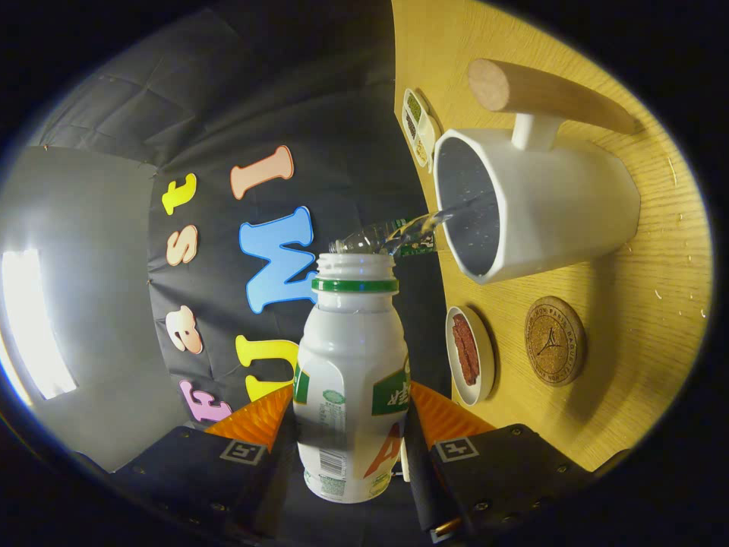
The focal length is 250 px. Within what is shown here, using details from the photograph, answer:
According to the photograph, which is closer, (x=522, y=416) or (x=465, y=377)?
(x=522, y=416)

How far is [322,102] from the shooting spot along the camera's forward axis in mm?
795

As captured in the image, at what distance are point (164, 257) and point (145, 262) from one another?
21.8 cm

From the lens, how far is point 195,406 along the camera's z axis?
2.697 ft

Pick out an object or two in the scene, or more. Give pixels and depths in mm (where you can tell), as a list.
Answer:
- bottle (351,380): 92 mm
- small white dish (469,354): 337 mm
- round cork coaster (554,340): 151 mm
- cup (544,205): 60 mm
- wooden table (650,305)

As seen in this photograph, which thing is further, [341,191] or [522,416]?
[341,191]

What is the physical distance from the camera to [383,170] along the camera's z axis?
2.576ft

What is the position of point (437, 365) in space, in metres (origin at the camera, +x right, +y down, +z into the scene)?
(0.230, 0.322, 0.700)

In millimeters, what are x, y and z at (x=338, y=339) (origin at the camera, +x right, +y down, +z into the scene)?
(-11, 31, 98)

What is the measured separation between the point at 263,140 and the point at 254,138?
4.7 centimetres

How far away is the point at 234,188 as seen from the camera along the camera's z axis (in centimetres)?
86.1

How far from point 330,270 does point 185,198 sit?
3.949 feet

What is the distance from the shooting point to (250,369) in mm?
795

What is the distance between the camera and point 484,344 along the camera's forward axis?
0.925 feet

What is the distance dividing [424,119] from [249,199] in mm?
747

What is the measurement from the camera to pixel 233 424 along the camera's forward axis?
0.078 metres

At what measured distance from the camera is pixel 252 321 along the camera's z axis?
81.5 cm

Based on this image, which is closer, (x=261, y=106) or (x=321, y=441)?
(x=321, y=441)
